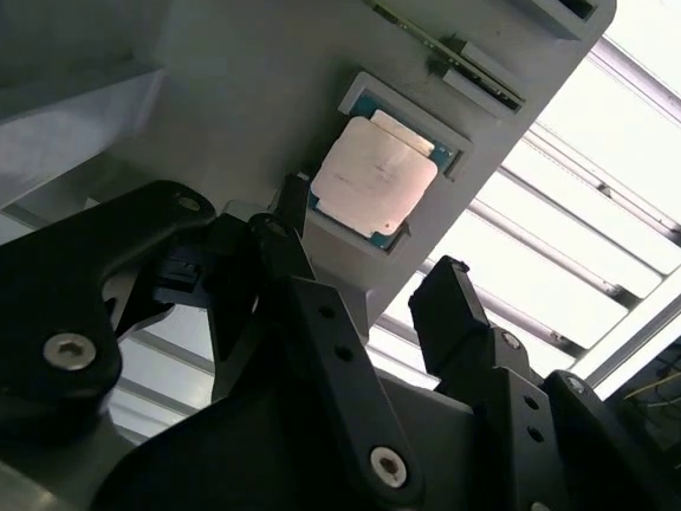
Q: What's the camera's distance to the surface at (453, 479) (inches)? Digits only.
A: 2.8
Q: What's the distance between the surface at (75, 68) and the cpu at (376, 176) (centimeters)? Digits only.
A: 13.0
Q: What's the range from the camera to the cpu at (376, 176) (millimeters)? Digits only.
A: 194
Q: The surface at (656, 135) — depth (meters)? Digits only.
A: 0.208
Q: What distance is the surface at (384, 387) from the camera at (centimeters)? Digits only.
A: 8.4
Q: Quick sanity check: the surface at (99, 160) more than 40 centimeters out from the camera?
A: No
